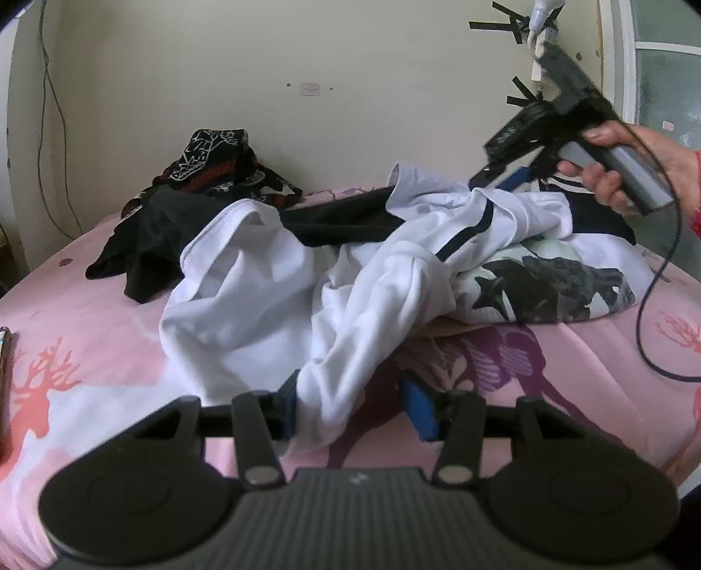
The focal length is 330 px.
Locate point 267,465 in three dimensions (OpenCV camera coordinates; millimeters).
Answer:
(-20, 36, 63)

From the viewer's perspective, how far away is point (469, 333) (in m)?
0.218

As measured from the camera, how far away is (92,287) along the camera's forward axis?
259 millimetres

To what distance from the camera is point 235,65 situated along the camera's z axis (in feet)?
1.486

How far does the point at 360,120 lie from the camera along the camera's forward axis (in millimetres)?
554

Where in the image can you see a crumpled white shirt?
[281,285]

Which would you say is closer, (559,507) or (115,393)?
(559,507)

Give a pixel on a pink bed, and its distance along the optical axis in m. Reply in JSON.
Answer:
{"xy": [88, 342], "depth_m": 0.191}

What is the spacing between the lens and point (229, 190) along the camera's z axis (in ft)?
1.393

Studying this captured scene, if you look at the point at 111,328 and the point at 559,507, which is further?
the point at 111,328

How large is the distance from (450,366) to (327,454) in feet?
0.304

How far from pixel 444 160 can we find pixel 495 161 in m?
0.376

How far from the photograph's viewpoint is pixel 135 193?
529mm

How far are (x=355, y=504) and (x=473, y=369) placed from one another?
0.155 metres

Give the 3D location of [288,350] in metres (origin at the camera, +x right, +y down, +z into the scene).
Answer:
(-0.040, 0.028, 0.182)

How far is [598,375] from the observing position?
18.3cm

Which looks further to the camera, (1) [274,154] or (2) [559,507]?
(1) [274,154]

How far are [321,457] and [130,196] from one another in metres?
0.666

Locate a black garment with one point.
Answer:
(149, 237)

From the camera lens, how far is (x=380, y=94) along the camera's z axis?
531mm
